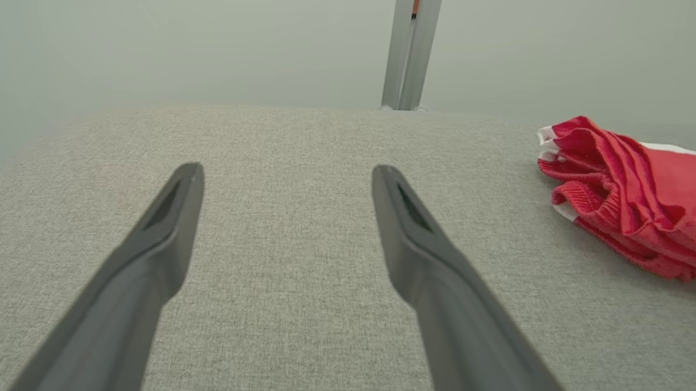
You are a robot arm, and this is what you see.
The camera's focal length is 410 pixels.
Give the range difference of point x=348, y=119 relative to point x=582, y=296.
Answer: My estimate is 177 mm.
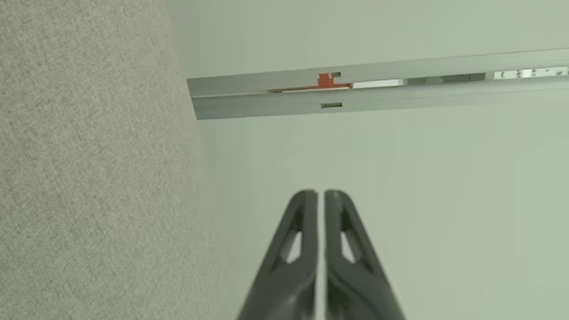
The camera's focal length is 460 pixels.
Give the range difference of point x=461, y=117 relative to point x=130, y=180.
Answer: My estimate is 451 mm.
